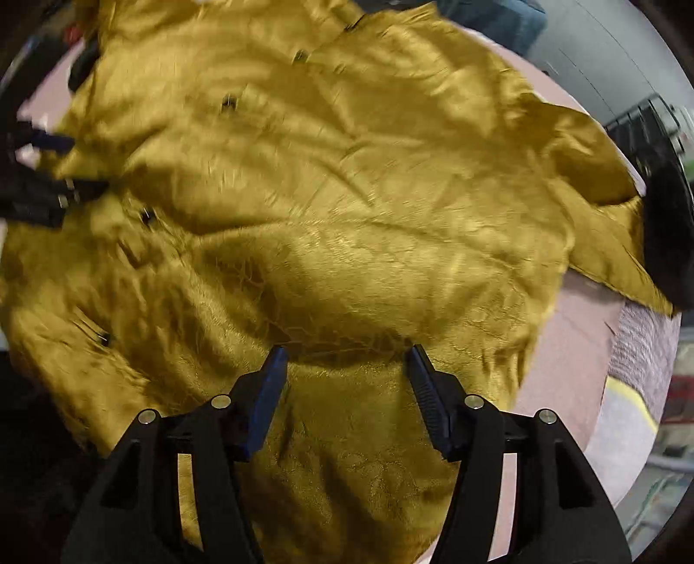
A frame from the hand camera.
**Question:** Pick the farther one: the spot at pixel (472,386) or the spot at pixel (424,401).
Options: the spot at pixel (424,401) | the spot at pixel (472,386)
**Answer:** the spot at pixel (472,386)

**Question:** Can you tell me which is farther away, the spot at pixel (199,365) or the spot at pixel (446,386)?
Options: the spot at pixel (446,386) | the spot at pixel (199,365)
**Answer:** the spot at pixel (199,365)

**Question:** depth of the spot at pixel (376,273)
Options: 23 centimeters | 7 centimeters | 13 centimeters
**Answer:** 13 centimeters

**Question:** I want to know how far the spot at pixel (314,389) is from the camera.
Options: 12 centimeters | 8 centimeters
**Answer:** 12 centimeters

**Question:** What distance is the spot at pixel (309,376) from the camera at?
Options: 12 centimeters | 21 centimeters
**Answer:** 12 centimeters

